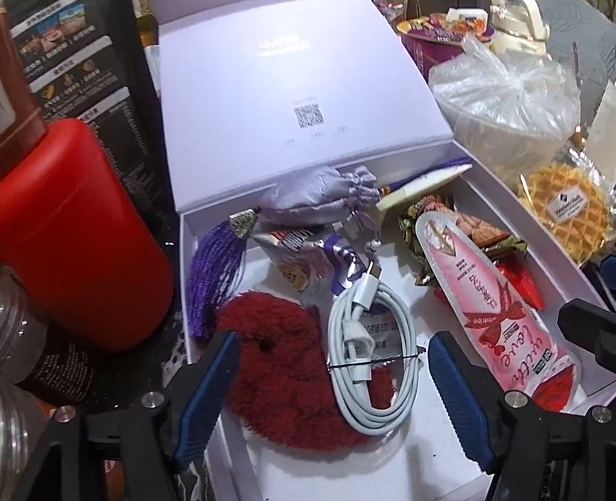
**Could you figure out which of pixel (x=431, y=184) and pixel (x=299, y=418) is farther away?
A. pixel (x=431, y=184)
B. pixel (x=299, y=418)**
A.

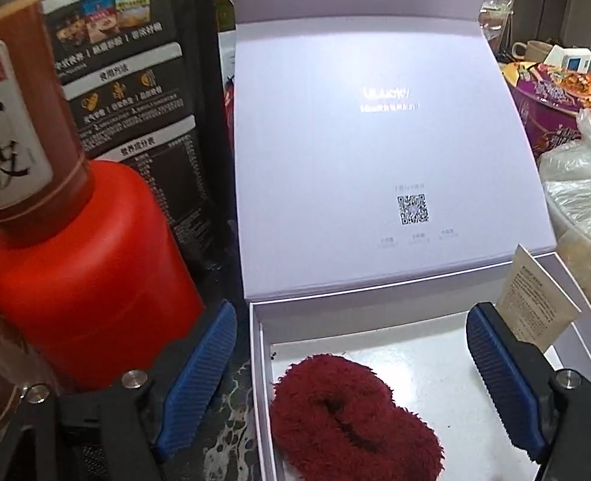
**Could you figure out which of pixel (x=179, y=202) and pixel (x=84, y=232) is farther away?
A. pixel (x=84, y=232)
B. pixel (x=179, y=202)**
B.

